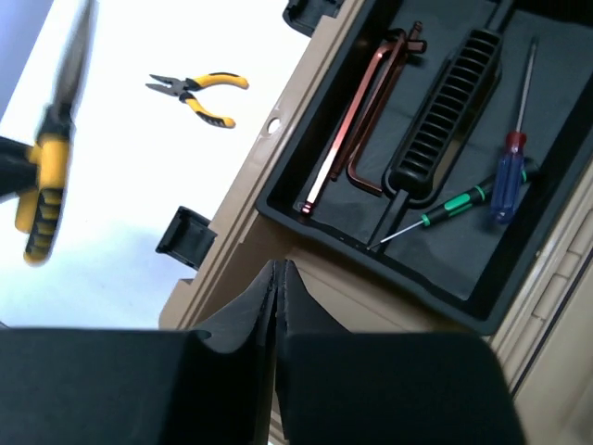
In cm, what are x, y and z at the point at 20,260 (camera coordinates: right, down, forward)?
(-44.5, 5.2, 57.8)

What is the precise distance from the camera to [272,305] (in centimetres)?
9.7

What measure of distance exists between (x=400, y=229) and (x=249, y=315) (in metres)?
0.246

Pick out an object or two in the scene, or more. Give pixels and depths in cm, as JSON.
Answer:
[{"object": "screwdrivers", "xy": [508, 181], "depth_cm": 27.1}, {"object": "thin hex keys", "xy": [357, 120], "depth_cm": 32.9}, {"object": "black tray", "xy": [565, 102], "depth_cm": 29.3}]

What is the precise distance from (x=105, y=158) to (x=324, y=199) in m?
0.400

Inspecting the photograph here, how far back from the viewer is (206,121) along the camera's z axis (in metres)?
0.518

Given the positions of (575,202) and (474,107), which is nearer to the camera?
(575,202)

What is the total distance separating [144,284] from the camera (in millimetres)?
517

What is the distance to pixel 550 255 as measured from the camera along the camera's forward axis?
9.58 inches

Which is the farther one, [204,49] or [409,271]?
[204,49]

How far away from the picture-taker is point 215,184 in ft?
1.656

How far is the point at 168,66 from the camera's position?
54.6 cm

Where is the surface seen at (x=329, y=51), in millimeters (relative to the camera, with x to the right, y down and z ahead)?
(27, -145, 298)

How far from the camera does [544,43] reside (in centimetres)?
30.1

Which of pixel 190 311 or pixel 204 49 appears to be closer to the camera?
pixel 190 311

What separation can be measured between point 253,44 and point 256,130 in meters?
0.127

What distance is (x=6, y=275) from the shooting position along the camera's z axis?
22.93 inches

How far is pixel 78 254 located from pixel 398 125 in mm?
501
